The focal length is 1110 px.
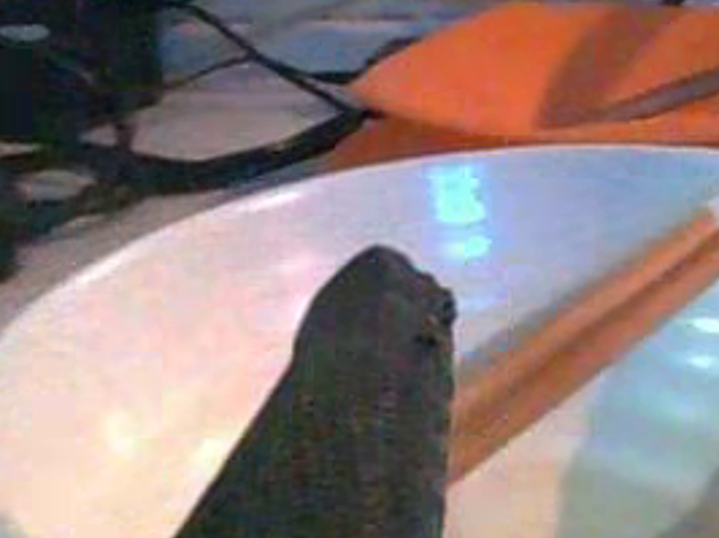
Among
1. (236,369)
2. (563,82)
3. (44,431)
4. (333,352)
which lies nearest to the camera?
(333,352)

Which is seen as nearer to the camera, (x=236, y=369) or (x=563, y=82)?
(x=236, y=369)

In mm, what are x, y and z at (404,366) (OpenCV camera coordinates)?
(4, 8, 84)

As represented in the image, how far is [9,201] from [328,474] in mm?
377

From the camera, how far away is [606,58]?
1.392 ft

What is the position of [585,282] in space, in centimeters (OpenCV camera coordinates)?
(4.3, 0.3, 20.4)

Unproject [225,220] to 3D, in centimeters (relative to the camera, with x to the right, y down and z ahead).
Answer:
(-2.6, -1.0, 22.5)

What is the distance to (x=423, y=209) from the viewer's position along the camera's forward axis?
229 mm

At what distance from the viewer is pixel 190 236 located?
220 mm

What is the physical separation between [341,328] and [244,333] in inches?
4.85

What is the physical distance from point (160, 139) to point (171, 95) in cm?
7.2

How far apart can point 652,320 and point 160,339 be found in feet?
0.288

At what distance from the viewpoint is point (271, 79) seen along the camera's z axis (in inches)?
23.57

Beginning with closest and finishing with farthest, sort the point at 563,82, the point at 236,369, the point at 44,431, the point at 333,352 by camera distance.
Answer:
the point at 333,352
the point at 44,431
the point at 236,369
the point at 563,82

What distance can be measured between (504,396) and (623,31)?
288 millimetres

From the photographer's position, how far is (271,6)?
1.993ft

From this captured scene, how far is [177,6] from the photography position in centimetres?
61.0

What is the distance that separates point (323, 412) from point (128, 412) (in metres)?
0.119

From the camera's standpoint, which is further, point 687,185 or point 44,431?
point 687,185

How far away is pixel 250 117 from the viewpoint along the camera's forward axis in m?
0.555

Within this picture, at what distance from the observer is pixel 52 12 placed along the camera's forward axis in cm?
55.8

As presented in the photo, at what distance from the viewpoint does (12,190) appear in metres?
0.432

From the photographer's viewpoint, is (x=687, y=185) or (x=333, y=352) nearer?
(x=333, y=352)
